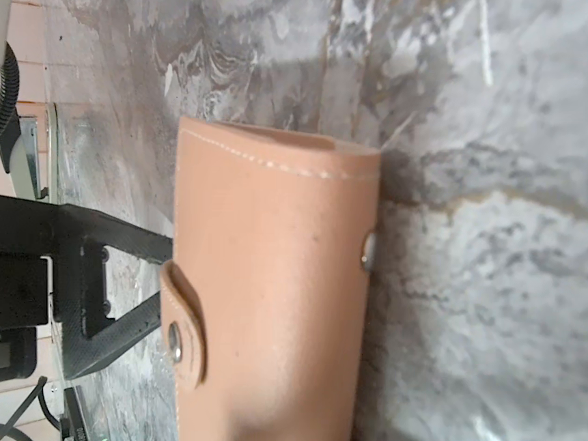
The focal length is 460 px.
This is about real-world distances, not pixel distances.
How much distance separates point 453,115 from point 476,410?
0.142ft

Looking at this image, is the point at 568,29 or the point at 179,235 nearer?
the point at 568,29

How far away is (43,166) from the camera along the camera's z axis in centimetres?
51.8

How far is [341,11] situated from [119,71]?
7.17 inches

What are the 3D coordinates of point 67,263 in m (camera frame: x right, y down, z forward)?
(-0.092, 0.016, 0.180)

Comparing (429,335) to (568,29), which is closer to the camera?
(568,29)

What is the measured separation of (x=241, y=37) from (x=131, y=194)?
13.9cm

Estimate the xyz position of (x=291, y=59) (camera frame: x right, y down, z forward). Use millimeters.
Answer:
(-1, -35, 108)

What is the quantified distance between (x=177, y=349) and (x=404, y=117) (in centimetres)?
7.9

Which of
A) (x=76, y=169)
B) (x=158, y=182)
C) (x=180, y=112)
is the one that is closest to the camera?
(x=180, y=112)

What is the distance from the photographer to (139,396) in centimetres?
25.2

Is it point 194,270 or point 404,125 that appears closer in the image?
point 404,125

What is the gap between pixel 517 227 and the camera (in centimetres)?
6.6

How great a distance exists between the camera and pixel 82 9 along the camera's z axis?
0.318m

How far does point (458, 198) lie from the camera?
0.073 m

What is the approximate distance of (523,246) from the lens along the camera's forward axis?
6.5cm

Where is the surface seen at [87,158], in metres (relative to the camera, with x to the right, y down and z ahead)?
(-0.158, -0.045, 0.340)

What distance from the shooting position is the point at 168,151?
185mm

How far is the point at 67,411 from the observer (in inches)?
19.39

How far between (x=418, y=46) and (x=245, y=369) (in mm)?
63

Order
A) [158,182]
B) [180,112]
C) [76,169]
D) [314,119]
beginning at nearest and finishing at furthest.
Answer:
1. [314,119]
2. [180,112]
3. [158,182]
4. [76,169]

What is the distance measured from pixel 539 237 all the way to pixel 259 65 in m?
0.081

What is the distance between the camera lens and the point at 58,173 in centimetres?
49.8
